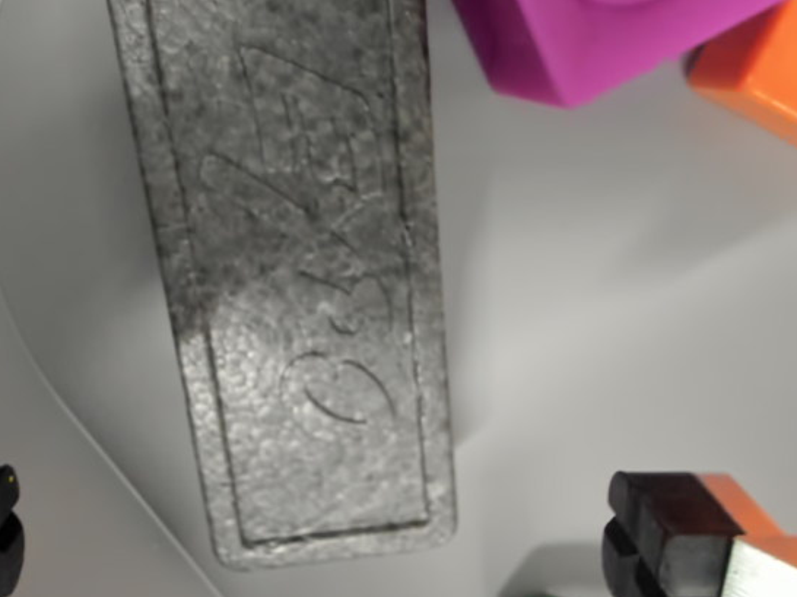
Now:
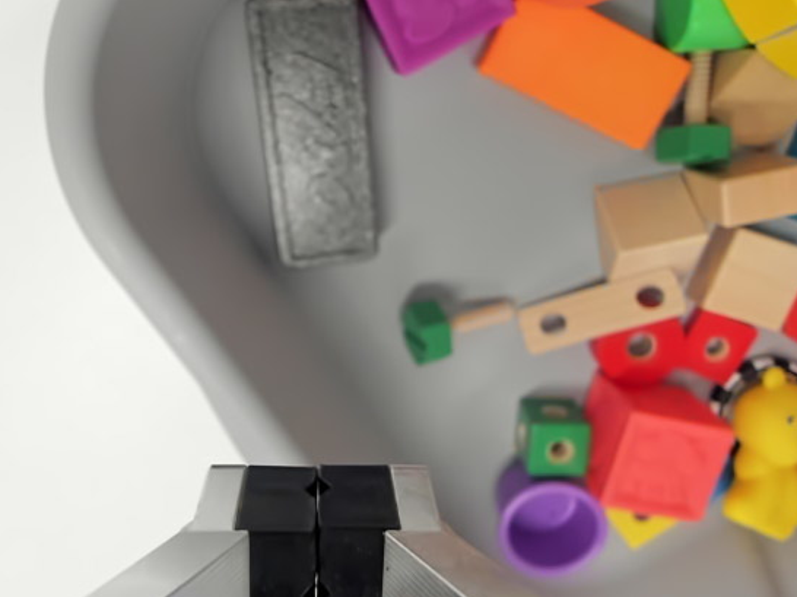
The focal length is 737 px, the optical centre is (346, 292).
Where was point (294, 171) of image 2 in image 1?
[245, 345]
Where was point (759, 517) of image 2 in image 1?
out of view
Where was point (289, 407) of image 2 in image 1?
out of view
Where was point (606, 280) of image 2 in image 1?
out of view
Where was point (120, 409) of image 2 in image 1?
out of view
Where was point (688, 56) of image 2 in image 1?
out of view
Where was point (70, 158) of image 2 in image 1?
out of view
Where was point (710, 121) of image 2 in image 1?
out of view
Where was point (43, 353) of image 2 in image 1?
out of view
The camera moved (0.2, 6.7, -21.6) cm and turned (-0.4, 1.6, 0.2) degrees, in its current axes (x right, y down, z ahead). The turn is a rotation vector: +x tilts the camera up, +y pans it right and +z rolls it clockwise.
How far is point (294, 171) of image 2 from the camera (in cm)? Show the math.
In image 1: (245, 345)
Lens distortion: small
Without the rotation = (245, 345) rotated by (0.4, -1.6, -0.2) degrees = (224, 340)
Parallax in y = 340 − 171 = 169 px
Pixels from centre = 340 − 292 = 48 px
Depth = (focal length × move down − pixels from centre × move ahead) ÷ parallax = (737 × 6.7 − 48 × (-21.6)) ÷ 169 = (4937.9 − (-1036.8)) ÷ 169 = 5974.7 ÷ 169 = 35.4 cm
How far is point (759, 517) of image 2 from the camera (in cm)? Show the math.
In image 1: out of view, so can't triangulate
Estimated depth ≈ 40.4 cm
